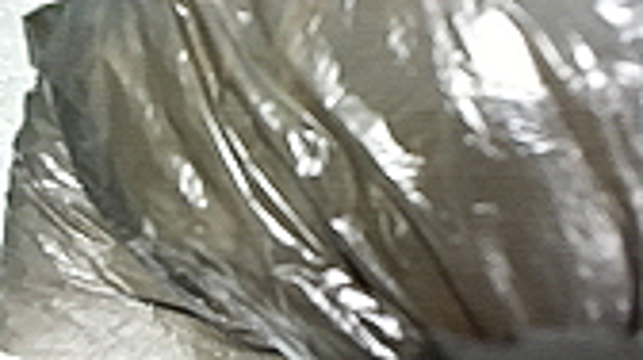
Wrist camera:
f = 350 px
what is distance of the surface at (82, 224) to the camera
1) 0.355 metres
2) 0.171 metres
2
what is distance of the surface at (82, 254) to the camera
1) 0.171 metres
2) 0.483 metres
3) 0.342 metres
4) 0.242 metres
1
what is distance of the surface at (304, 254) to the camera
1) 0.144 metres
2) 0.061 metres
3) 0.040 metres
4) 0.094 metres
1
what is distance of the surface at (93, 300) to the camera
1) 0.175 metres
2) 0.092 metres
1
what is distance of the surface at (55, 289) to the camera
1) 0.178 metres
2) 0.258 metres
1
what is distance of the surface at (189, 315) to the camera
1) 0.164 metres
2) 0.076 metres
1
